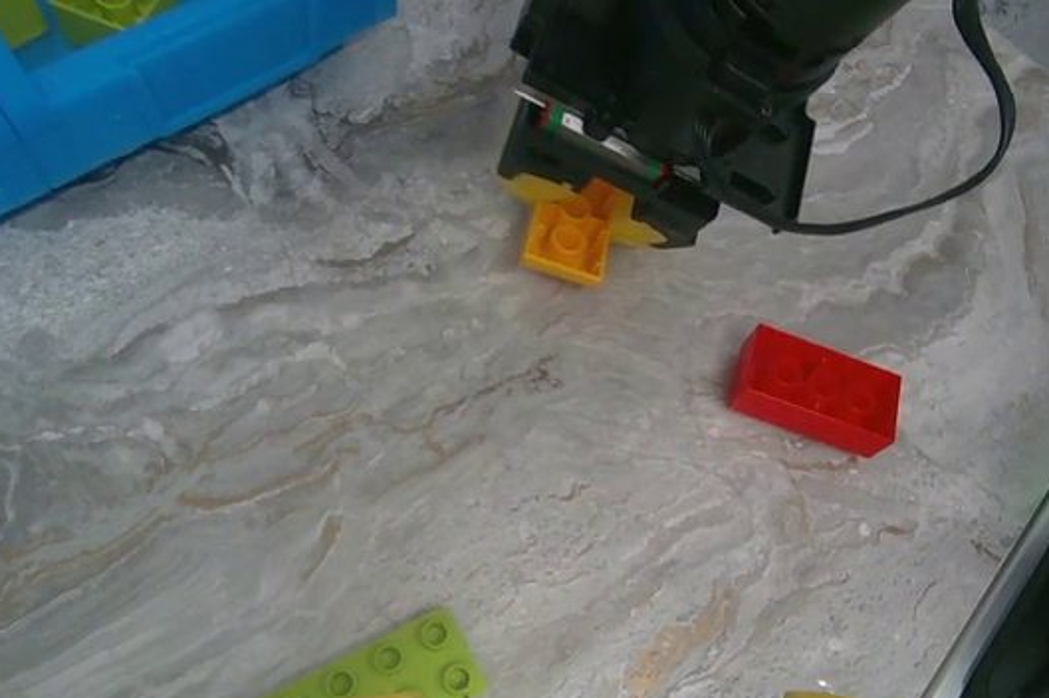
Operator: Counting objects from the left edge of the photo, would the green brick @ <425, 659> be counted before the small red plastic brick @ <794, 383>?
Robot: Yes
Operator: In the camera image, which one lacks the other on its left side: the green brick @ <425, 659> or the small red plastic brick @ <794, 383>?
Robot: The green brick
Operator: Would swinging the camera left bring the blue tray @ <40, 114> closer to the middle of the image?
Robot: Yes
